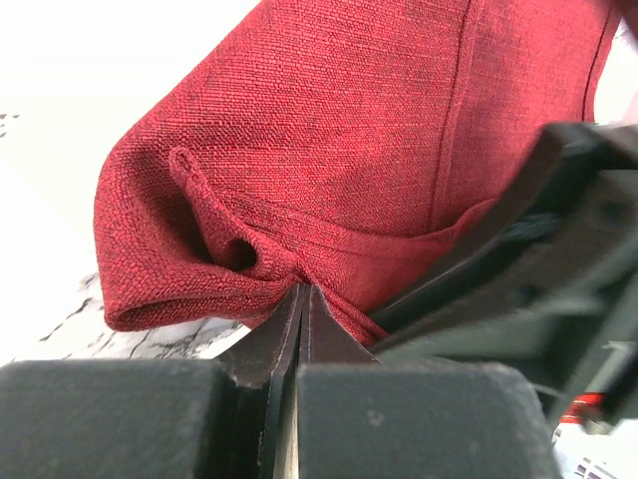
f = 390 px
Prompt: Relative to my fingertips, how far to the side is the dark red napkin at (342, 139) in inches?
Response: 0.6 right

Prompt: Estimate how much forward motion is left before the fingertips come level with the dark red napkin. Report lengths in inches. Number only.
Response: 1.8

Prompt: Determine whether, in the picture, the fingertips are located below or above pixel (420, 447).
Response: above

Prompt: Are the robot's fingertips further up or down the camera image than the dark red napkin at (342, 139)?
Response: down

